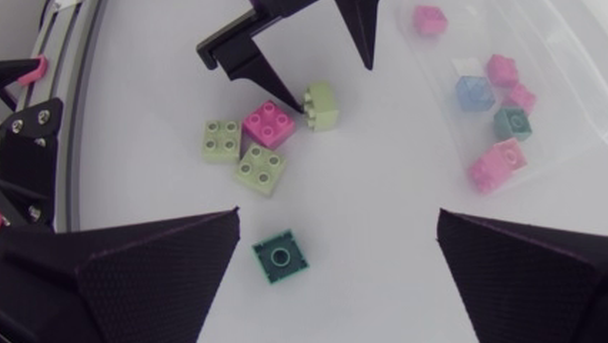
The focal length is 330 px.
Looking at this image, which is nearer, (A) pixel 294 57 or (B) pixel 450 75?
(B) pixel 450 75

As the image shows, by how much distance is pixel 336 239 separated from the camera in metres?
0.252

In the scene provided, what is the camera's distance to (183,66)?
1.011ft

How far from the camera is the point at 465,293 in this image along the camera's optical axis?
77 mm

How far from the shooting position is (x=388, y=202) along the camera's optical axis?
0.265m

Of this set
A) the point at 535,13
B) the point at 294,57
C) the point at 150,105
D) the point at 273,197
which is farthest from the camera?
the point at 294,57

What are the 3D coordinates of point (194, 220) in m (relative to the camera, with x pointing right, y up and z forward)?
(-0.028, -0.013, 0.081)

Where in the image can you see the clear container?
[584, 52]

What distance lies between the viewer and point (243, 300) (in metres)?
0.233

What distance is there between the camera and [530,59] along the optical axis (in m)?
0.147

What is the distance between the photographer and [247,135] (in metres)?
0.271

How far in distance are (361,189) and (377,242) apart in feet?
0.152

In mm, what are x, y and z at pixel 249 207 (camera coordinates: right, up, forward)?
(-44, -30, 259)

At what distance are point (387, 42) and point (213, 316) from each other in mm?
320

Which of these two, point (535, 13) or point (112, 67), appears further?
point (112, 67)

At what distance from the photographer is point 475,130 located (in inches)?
9.88

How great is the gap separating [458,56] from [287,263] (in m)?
0.218

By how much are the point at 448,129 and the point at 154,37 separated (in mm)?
335
